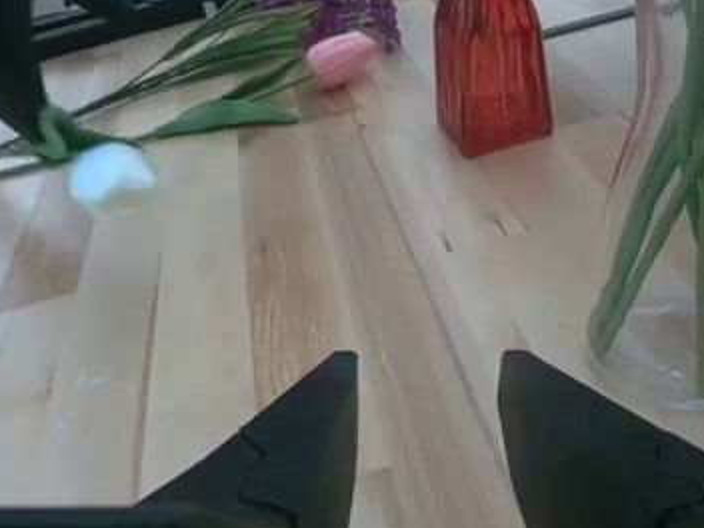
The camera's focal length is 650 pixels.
**How far off is the red vase seen at <497, 37> from whoever took this picture? [centimeters] No need to be exact.**
~32 cm.

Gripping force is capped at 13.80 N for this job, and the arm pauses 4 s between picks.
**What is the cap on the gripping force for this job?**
The gripping force is capped at 13.80 N.

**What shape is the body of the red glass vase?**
Four-sided, narrowing towards the top

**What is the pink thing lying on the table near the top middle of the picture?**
A pink tulip

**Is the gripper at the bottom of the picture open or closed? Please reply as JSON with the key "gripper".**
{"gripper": "open"}

